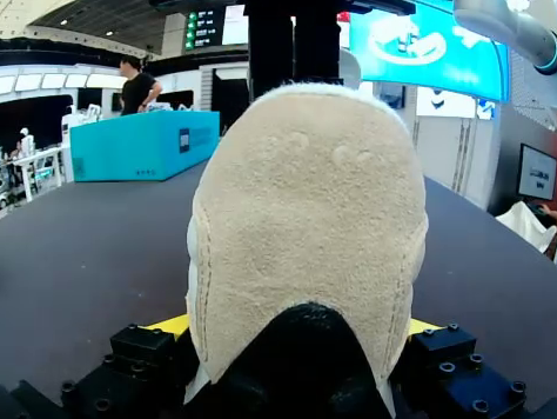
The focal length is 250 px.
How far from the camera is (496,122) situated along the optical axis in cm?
120.9

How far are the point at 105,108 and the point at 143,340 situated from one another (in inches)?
298.88

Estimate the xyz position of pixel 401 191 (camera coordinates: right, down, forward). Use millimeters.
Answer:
(31, -5, 58)

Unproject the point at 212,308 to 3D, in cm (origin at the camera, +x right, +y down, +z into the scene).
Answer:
(-1.8, 2.6, 6.0)

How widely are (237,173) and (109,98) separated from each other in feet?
25.334

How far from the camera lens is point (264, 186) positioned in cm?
6.1

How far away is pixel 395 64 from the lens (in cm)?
121.4

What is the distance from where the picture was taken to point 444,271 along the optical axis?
0.627 feet

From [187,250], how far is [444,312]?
22.5 cm

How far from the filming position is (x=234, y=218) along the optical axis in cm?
6.2

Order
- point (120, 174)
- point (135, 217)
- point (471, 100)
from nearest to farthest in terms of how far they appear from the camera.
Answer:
point (135, 217) < point (120, 174) < point (471, 100)

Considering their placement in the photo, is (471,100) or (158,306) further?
(471,100)

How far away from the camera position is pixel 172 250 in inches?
8.59

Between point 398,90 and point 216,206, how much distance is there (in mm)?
5466

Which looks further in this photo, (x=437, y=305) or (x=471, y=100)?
(x=471, y=100)

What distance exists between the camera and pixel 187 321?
0.089 m

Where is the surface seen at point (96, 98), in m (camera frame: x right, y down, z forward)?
(-4.994, -3.059, 4.938)

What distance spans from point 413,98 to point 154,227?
529.5 cm

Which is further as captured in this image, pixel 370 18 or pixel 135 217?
pixel 370 18

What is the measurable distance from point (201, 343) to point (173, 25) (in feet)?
26.890

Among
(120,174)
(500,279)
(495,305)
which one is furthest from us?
(120,174)

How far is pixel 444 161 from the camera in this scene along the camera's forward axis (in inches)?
135.88

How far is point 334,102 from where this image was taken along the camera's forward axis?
5.8 cm
